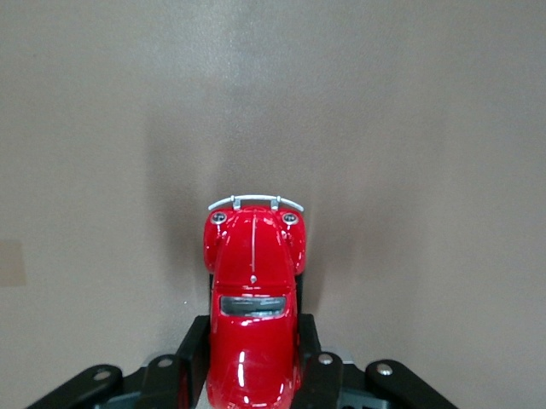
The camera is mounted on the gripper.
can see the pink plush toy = False.
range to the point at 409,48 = 0.15m.
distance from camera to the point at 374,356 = 0.17m.
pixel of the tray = No tray visible.
